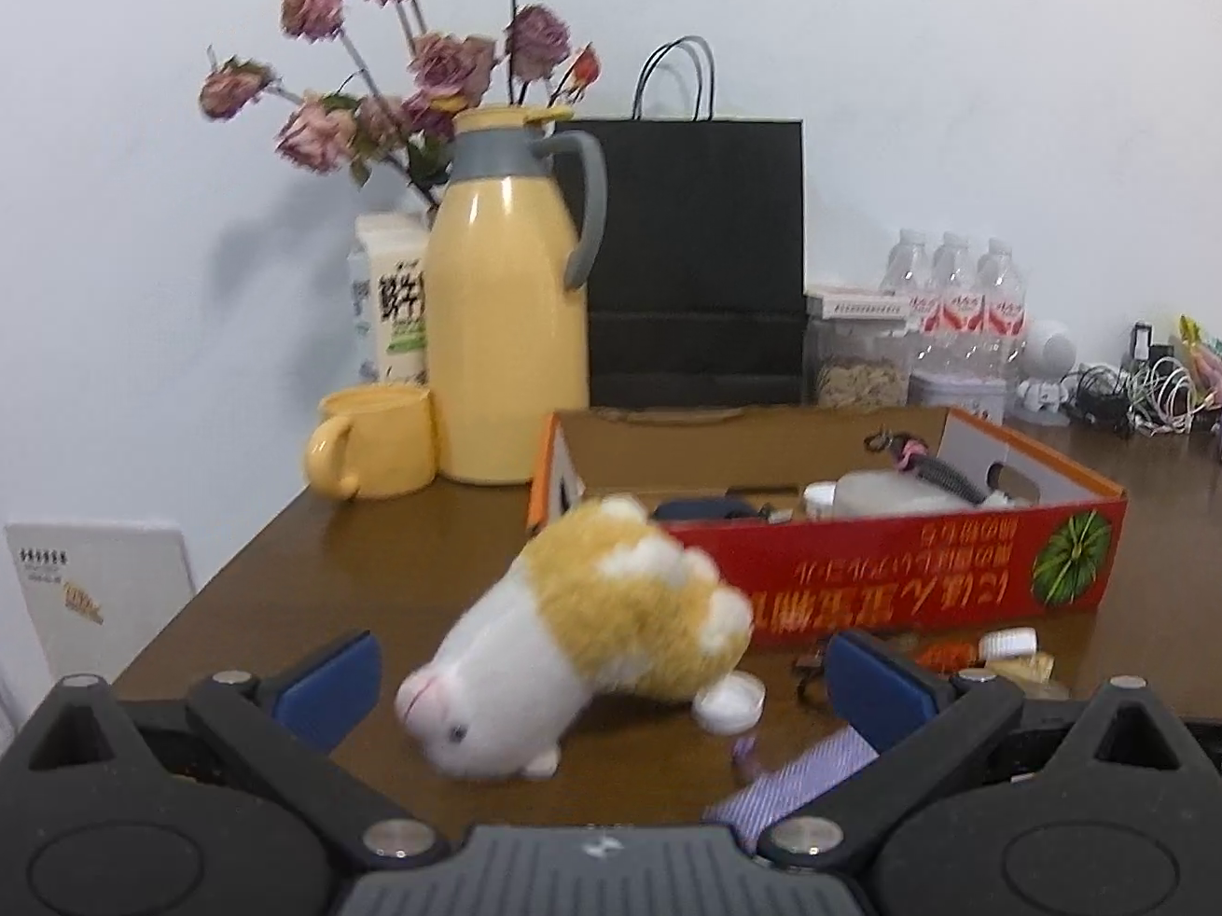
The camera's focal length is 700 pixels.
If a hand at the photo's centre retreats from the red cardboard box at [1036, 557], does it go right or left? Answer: Left
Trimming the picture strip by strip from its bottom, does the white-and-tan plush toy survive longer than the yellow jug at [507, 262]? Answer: No
